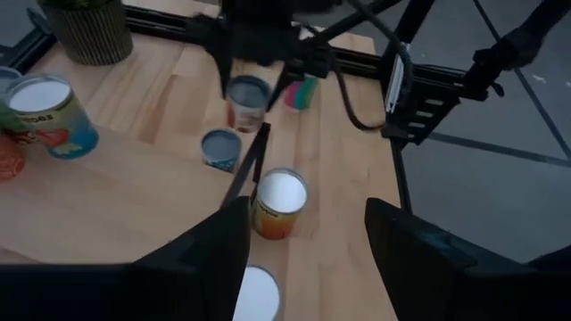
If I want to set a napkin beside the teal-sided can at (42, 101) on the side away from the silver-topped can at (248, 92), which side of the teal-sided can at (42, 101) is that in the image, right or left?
left
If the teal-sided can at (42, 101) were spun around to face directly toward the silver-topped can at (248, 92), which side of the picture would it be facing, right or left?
right
